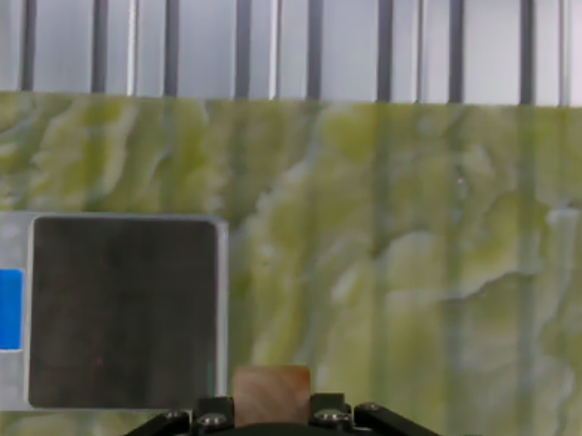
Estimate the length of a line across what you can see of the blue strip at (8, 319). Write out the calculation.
Physical size ≈ 4.3 cm
Edges: (7, 350), (10, 269)
Apparent size = √((10 − 7)² + (350 − 269)²) = 81 px
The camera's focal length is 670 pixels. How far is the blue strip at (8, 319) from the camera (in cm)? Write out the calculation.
Depth = focal length × physical size ÷ apparent size = 670 × 4.3 ÷ 81 = 35.6 cm
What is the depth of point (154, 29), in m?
0.380
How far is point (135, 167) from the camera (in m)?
0.375
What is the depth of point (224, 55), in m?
0.380
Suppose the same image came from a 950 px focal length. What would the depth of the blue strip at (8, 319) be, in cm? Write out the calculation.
Depth = focal length × physical size ÷ apparent size = 950 × 4.3 ÷ 81 = 50.4 cm
